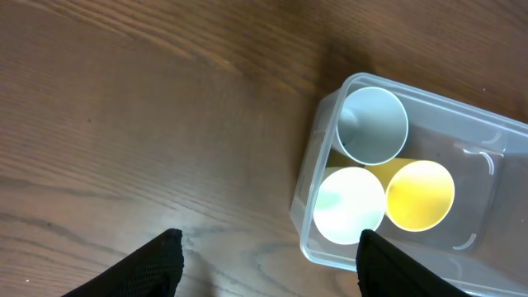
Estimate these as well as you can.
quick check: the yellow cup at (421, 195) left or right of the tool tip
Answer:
Right.
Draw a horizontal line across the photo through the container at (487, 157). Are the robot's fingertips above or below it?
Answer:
Below.
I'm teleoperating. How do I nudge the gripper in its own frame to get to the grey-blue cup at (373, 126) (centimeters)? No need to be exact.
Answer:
Right by 13 cm, down by 5 cm and forward by 23 cm.
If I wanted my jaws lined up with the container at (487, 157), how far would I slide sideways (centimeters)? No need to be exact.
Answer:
Right by 32 cm.
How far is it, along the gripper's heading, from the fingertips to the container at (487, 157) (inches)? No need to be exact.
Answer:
Approx. 11 in.
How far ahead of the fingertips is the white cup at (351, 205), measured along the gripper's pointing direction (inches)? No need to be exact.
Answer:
Approx. 6 in.
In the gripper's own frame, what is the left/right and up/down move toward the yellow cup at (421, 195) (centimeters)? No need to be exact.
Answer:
Right by 17 cm and down by 10 cm.
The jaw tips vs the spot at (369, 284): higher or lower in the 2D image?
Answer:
Higher.
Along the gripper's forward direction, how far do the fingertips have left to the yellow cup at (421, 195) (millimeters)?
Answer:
Approx. 167 mm.
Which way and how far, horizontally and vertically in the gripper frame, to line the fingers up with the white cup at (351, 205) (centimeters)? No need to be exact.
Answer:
Right by 8 cm and down by 10 cm.
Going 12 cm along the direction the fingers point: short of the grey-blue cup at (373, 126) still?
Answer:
Yes.
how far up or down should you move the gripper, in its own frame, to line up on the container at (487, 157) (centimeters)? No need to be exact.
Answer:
Down by 11 cm.
